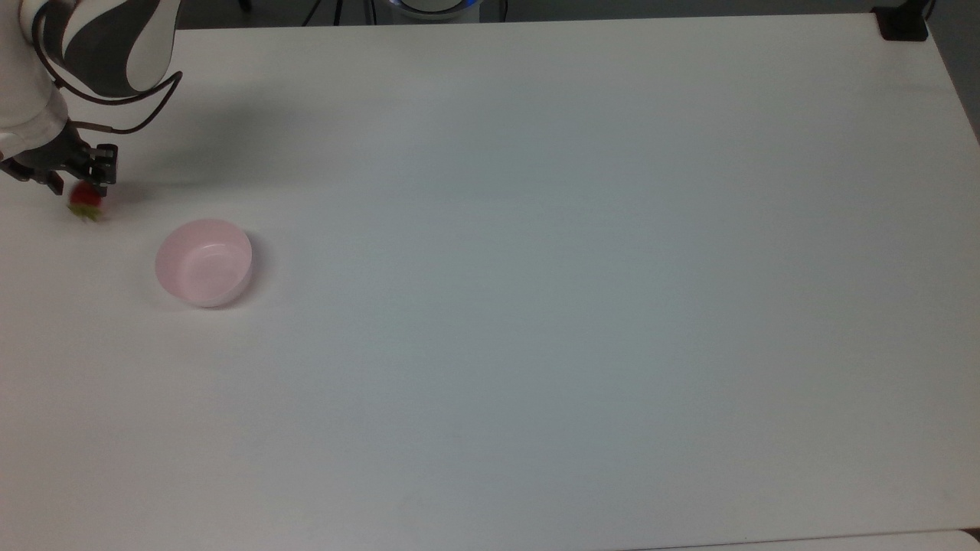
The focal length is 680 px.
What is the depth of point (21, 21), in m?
0.641
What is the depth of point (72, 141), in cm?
78.0
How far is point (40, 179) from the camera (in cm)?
85.1
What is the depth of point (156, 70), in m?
0.679
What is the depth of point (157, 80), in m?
0.690
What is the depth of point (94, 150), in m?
0.819
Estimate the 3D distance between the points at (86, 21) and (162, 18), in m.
0.065
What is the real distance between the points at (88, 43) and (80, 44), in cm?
0.9
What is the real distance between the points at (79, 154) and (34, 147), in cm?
7.8
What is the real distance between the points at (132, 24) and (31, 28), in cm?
9.7
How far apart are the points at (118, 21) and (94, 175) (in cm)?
29.2
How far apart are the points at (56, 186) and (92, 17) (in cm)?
34.2
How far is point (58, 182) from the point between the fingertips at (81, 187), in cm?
2.6
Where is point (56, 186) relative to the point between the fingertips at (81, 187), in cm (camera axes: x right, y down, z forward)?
-2.1, 0.1, -2.0
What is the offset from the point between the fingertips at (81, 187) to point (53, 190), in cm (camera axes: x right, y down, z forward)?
-2.2, 0.6, -2.3
